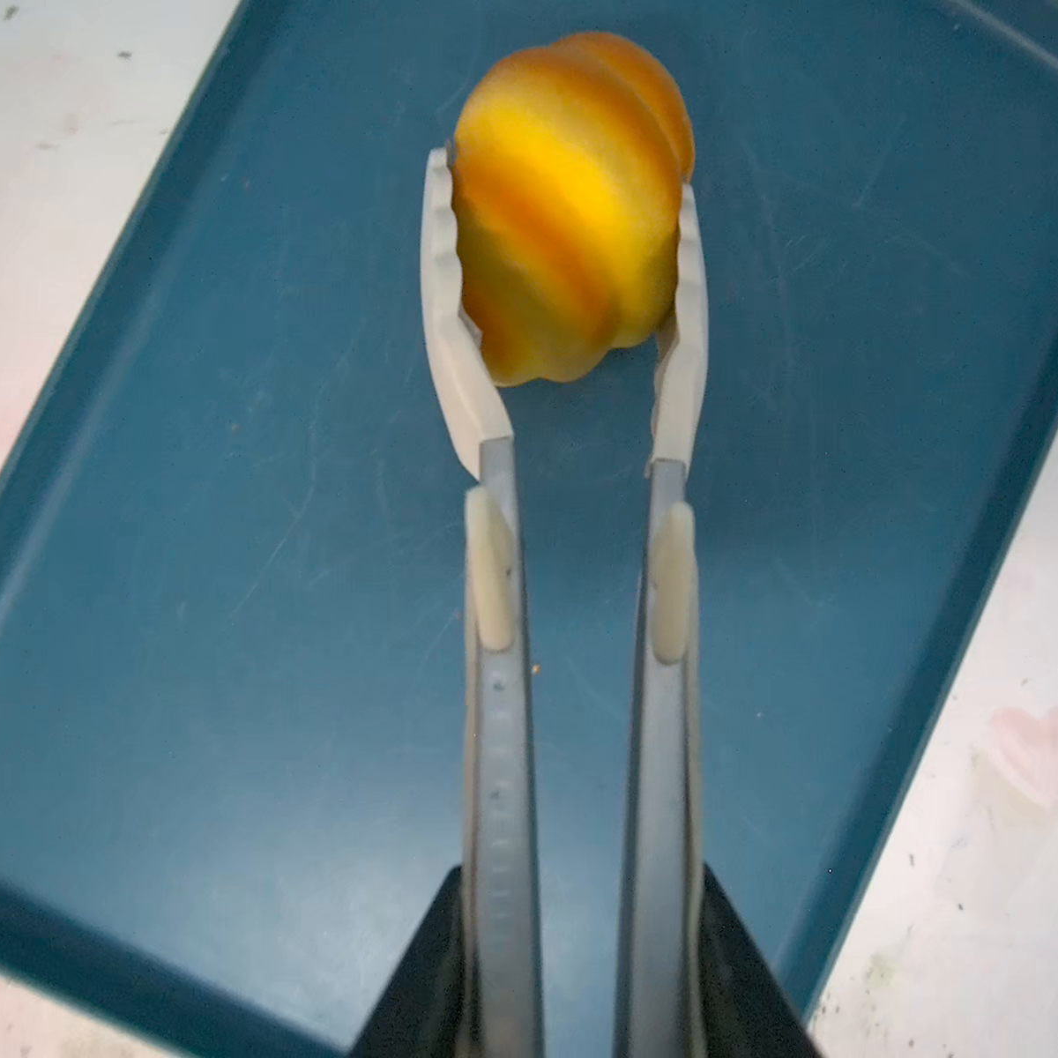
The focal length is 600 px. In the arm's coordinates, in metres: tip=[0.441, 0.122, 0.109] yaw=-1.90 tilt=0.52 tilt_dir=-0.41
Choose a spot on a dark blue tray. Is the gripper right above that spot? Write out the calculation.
Dark blue tray: at (160, 787)
Spot straight below the gripper: (564, 895)
Error right in the picture ~ -0.114 m
Error up in the picture ~ -0.008 m (as if seen from straight overhead; perspective puts the point's pixel above the landing spot)
Picture right, in the arm's axes = (cos(yaw), sin(yaw)) = (cos(-1.90), sin(-1.90)) = (-0.323, -0.946)
Picture up, in the arm's axes = (-sin(yaw), cos(yaw)) = (0.946, -0.323)
Move = error right * picture right + error up * picture up = -0.114 * (-0.323, -0.946) + (-0.008) * (0.946, -0.323) = (0.029, 0.110) m
Goal = tip + move = (0.441, 0.122) + (0.029, 0.110) = (0.470, 0.232) m
Length of the move = sqrt(0.029**2 + 0.110**2) = 0.114 m
Lined up (within 0.02 m)? 0.114 >= 0.02, so no
